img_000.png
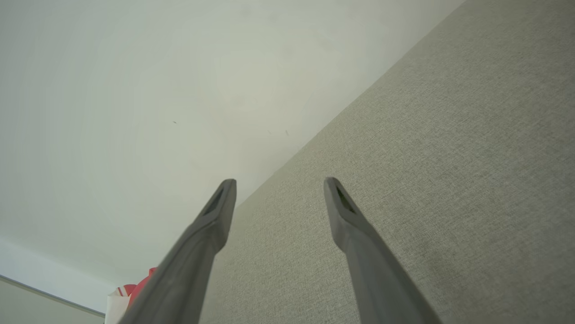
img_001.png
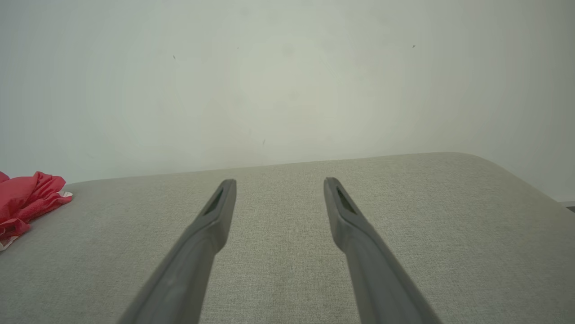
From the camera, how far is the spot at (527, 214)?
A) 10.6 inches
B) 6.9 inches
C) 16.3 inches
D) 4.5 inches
A
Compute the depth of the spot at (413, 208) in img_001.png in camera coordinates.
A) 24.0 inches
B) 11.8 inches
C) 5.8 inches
B
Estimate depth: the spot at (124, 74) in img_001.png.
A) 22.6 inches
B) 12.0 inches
A
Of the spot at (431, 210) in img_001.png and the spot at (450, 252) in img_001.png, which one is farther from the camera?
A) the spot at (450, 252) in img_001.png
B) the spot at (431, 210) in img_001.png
B
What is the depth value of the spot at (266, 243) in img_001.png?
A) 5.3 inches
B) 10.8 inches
B
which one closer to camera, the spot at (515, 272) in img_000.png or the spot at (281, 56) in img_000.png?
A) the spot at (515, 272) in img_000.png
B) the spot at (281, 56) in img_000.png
A
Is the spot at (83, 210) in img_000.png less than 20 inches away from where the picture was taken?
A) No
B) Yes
A
